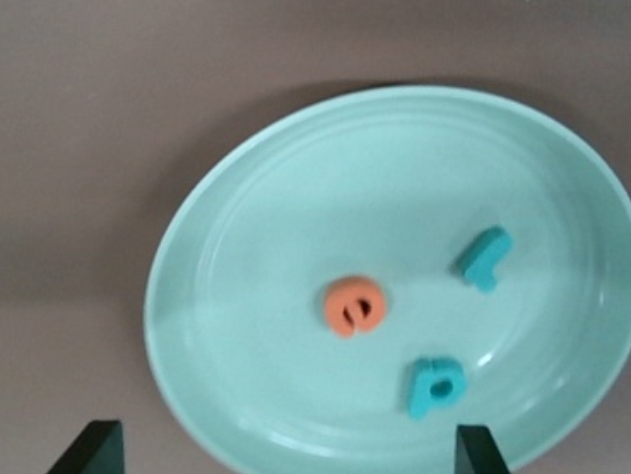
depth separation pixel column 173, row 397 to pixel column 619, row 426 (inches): 2.3
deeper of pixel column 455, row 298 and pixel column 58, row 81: pixel column 455, row 298
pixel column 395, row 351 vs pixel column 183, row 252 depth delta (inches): 1.8
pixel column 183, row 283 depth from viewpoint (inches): 10.2
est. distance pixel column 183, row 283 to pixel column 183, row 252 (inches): 0.6
